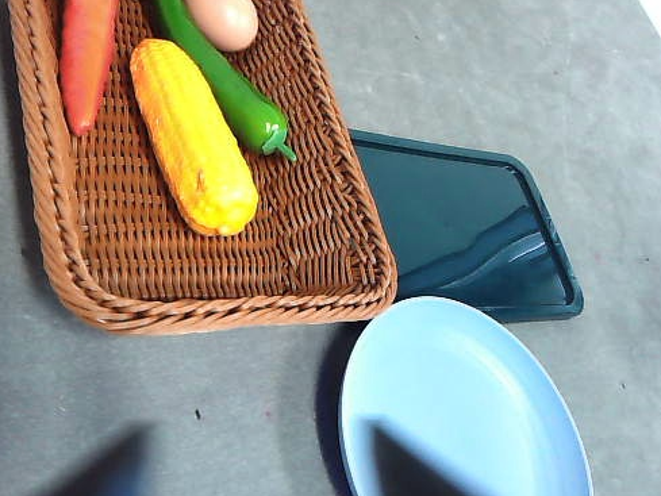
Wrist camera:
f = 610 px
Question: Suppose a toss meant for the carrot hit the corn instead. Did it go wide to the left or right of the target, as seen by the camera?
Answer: right

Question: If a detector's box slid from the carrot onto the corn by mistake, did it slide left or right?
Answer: right

